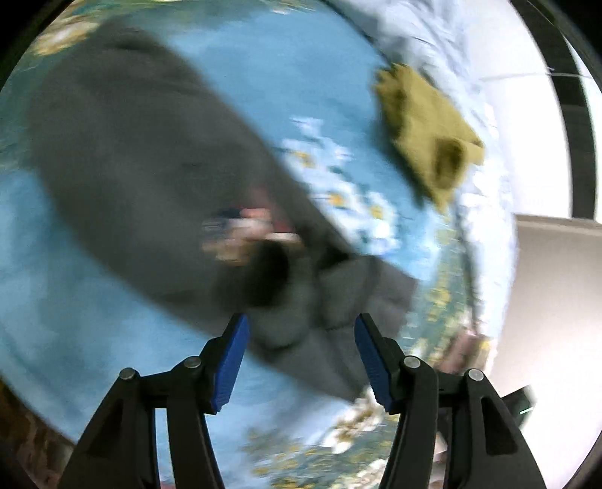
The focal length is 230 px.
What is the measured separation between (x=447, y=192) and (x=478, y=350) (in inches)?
19.40

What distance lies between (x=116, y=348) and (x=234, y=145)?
20.9 centimetres

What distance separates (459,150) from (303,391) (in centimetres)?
42.4

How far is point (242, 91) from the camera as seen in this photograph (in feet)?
0.64

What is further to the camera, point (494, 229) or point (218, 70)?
point (494, 229)

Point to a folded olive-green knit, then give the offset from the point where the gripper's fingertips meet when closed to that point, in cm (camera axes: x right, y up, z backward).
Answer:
(424, 132), offset (18.7, 22.0, -14.5)

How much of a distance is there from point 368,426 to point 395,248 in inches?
14.13

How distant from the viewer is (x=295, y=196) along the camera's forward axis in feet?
0.70

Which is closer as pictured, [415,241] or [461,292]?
[415,241]

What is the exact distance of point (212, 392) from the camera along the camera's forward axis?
0.06 meters

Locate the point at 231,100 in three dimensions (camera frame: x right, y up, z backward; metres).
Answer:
(-0.072, 0.159, -0.191)

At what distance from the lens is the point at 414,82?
0.27m

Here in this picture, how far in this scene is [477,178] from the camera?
417mm

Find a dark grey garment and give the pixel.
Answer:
(150,157)

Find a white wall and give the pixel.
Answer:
(545, 294)

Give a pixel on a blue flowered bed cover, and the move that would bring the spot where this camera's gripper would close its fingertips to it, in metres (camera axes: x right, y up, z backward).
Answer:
(271, 75), offset (-0.035, 0.247, -0.079)

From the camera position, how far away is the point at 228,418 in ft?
0.69

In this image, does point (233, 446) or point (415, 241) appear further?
point (415, 241)

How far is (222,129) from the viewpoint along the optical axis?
0.517ft

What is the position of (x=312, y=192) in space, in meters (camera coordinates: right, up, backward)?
(0.013, 0.071, -0.255)

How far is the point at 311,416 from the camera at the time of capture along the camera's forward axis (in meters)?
0.28
